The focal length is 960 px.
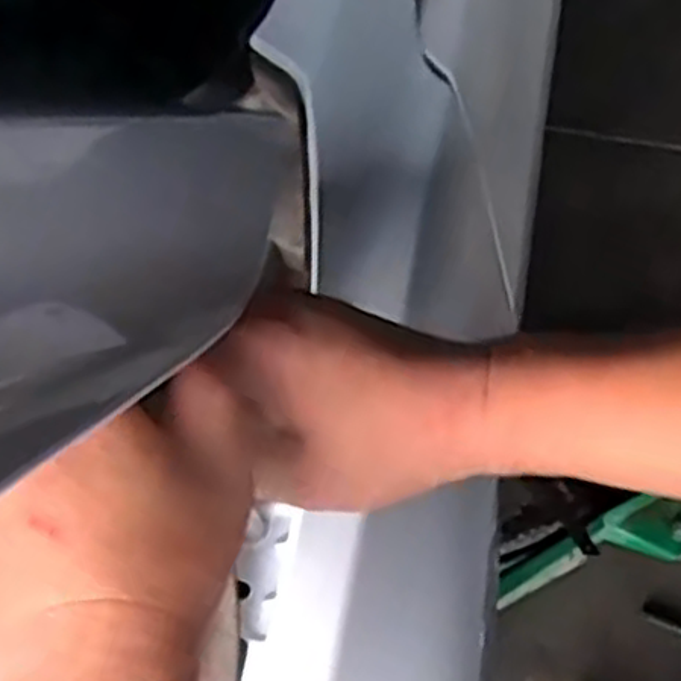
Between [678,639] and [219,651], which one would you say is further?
[678,639]

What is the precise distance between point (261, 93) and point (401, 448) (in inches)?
10.82

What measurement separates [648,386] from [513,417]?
50 millimetres

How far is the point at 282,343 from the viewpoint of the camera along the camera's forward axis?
1.169 feet

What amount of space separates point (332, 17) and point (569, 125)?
1.593 meters

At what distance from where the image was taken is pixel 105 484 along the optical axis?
0.908 feet

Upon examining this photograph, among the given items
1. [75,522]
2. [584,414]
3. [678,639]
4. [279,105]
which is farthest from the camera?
[678,639]

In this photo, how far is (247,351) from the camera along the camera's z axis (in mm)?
356

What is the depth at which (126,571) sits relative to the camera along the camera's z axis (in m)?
0.266

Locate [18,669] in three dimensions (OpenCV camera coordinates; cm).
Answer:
(-8.5, 8.7, 25.2)

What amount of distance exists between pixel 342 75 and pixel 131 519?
13.22 inches

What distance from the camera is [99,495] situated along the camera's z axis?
0.899 feet

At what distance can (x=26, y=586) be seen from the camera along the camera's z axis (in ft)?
0.873

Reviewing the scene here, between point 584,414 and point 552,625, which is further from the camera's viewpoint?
point 552,625

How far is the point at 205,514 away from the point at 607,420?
15.1cm

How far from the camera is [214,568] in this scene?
0.282 m

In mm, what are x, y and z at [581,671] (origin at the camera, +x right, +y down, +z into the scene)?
(355, 487, 1365)

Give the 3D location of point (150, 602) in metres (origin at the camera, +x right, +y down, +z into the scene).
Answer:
(-0.053, 0.073, 0.264)

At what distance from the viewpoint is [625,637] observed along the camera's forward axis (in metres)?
1.382

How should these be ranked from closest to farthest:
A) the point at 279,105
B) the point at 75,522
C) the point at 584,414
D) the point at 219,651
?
the point at 75,522 < the point at 584,414 < the point at 219,651 < the point at 279,105

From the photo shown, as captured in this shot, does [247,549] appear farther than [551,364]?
Yes

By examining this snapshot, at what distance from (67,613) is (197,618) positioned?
0.036 metres

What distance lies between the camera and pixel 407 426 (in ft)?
1.170
